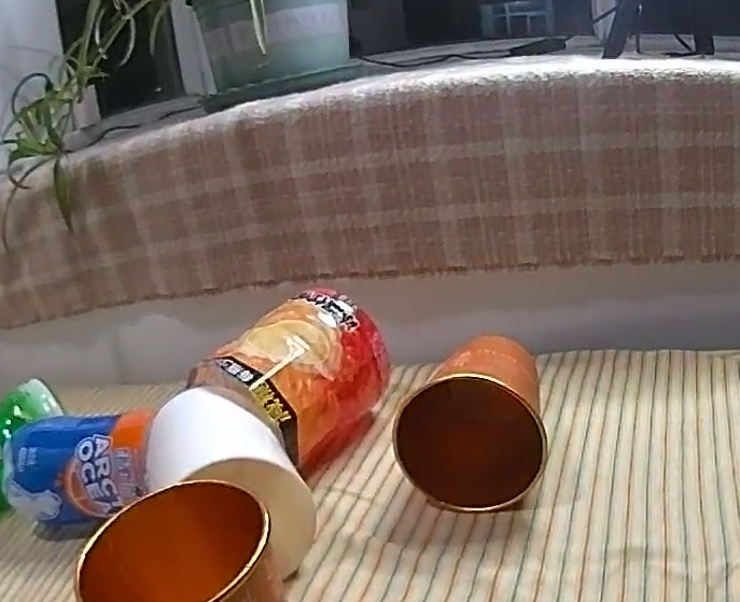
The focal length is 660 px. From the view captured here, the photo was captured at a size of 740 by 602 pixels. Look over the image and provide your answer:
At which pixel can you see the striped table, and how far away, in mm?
[667,591], 230 mm

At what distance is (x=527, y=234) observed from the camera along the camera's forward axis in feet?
1.39

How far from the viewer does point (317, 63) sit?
0.55 metres

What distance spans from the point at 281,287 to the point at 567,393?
0.22 metres

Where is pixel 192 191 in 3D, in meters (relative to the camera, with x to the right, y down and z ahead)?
(-0.134, -0.085, 0.484)

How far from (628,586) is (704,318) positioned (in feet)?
0.78

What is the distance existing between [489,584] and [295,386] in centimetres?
14.1

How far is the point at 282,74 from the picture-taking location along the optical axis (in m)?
0.54

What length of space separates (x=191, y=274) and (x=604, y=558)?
0.37 m

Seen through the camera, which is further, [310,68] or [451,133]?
[310,68]

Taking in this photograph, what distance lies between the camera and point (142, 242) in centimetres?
51.4

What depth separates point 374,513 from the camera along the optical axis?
32.0 cm

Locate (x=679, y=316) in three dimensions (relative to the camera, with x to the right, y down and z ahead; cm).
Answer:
(20.8, 0.5, 41.6)

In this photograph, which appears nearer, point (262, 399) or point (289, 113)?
point (262, 399)

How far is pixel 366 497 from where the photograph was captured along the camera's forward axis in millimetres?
334

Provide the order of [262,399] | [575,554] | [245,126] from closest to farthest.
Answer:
[575,554]
[262,399]
[245,126]

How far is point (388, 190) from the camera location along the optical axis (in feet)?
1.44

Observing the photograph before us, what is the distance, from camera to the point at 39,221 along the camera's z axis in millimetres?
531

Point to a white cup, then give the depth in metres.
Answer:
(231,462), 0.264 metres
